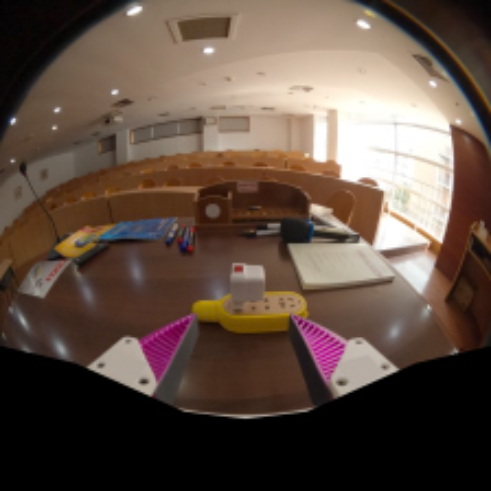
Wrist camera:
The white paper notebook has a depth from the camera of 424 mm.
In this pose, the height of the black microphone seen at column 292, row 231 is 57 mm.
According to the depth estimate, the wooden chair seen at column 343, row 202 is 1858 mm from the camera.
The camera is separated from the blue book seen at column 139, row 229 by 638 mm.
